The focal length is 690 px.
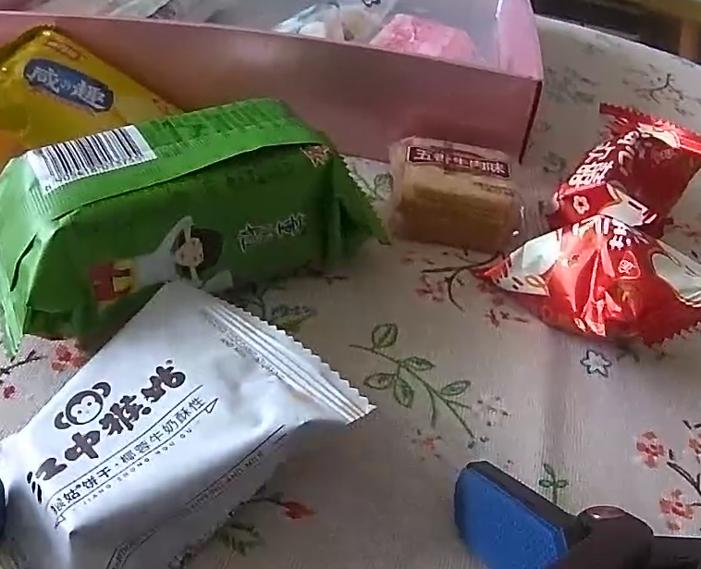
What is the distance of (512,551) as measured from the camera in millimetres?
105

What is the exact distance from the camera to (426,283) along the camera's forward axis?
20.9cm

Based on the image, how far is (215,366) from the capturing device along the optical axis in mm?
135

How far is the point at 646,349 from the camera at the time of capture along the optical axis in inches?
7.76

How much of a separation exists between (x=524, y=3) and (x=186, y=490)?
27.0cm

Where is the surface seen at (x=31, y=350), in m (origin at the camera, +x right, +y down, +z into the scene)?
(-0.085, 0.018, 0.171)

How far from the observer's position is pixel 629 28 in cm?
100.5

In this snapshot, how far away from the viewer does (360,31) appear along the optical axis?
0.953 feet

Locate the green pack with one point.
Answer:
(176,215)

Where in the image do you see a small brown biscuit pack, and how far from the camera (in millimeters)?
(458, 196), 214 millimeters

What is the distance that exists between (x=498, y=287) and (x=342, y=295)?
0.049m

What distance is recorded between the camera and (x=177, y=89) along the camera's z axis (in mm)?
252

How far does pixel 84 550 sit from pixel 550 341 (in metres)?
0.139

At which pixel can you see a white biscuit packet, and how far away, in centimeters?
(171, 446), 12.0 centimeters

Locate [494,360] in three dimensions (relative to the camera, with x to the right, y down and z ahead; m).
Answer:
(0.040, 0.020, 0.188)

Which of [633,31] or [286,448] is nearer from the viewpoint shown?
[286,448]

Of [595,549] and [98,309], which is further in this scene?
[98,309]

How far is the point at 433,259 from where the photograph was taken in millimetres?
218

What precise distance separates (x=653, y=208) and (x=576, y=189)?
0.104 ft
